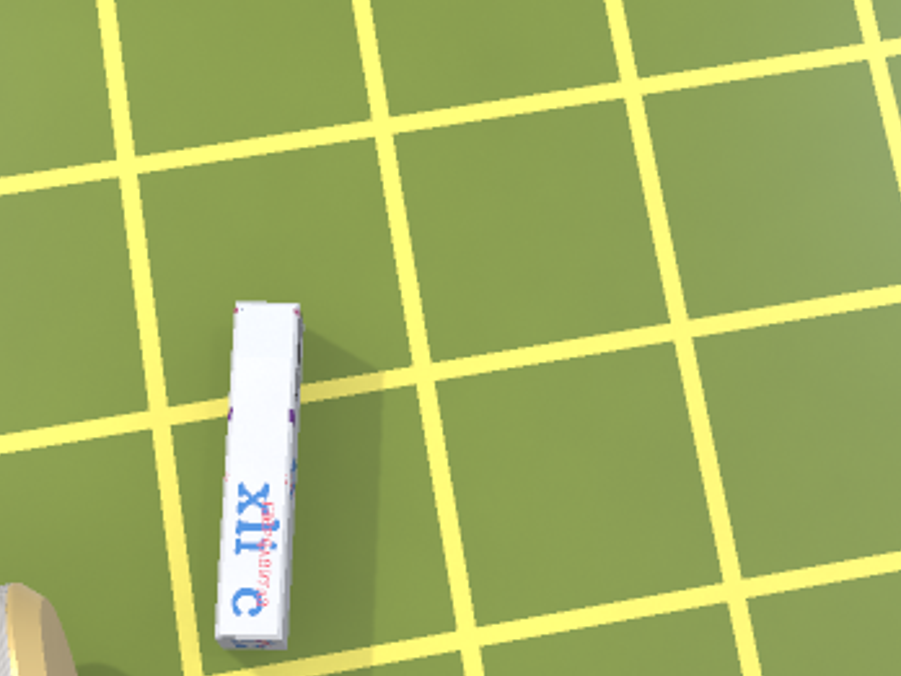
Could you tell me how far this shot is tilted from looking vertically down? 13°
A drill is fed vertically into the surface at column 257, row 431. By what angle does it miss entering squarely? 0°
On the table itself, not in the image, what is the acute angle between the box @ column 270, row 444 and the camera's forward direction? 1°
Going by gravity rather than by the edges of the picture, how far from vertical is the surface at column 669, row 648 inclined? 90°
